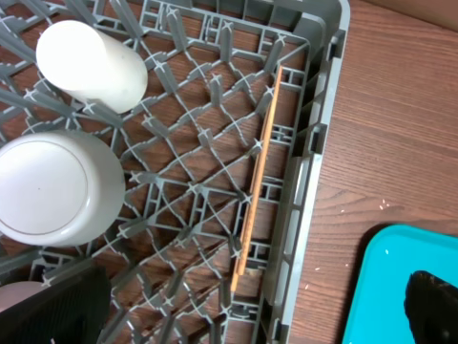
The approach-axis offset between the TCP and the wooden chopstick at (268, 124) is 10 inches.
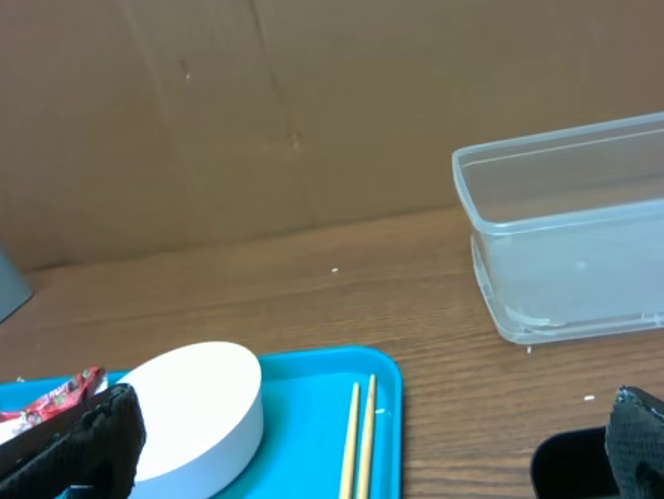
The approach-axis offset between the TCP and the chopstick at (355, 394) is 8 inches.
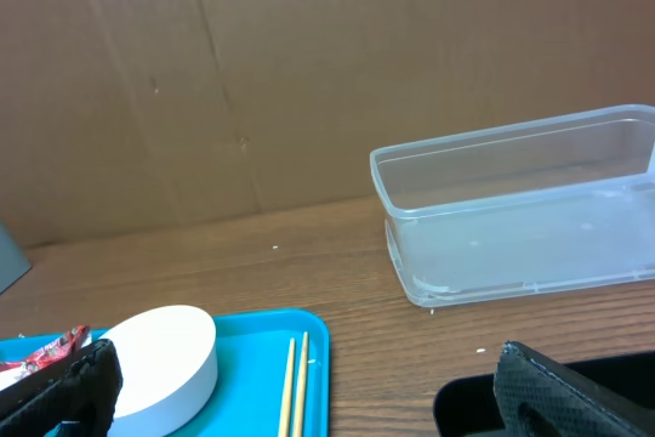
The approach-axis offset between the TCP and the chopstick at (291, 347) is 8 inches.
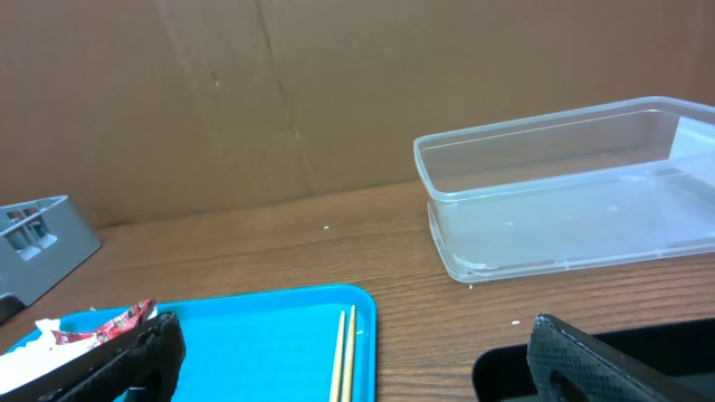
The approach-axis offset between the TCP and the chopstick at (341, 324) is 8 inches.
